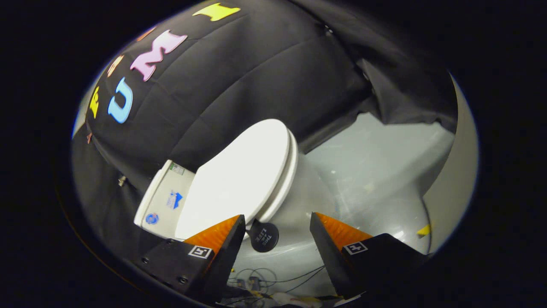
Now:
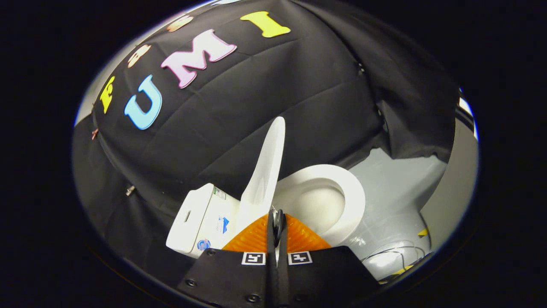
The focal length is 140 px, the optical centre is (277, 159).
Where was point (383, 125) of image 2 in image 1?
[370, 87]
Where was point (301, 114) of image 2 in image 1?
[258, 79]
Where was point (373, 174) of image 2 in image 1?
[360, 143]
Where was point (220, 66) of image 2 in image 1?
[174, 55]
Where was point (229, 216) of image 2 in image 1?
[183, 192]
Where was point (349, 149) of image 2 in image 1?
[329, 115]
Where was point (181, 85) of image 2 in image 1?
[145, 79]
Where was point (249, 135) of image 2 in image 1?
[207, 107]
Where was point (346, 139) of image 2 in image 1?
[322, 103]
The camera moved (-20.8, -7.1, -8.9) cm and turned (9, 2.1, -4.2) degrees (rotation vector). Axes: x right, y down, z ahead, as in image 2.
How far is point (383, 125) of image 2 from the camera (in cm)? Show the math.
Same point in image 1: (370, 87)
Lens distortion: too large to triangulate
Depth by eye ~ 79.3 cm
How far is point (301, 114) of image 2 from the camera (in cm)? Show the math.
Same point in image 1: (258, 79)
Lens distortion: too large to triangulate
Depth by eye ~ 68.9 cm
